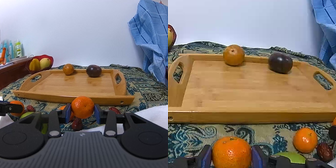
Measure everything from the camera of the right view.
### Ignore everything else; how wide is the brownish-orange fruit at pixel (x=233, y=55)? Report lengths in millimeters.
Around 54 mm across.

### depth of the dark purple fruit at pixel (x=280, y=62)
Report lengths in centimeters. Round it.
Roughly 40 cm from the viewpoint.

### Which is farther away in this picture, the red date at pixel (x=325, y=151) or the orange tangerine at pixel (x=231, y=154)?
It's the red date.

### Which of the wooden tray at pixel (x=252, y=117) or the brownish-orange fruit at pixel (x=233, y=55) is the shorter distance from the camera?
Going with the wooden tray.

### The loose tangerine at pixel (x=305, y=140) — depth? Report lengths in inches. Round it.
That's 9 in.

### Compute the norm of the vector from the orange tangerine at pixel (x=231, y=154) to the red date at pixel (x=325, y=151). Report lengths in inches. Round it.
My estimate is 6 in.

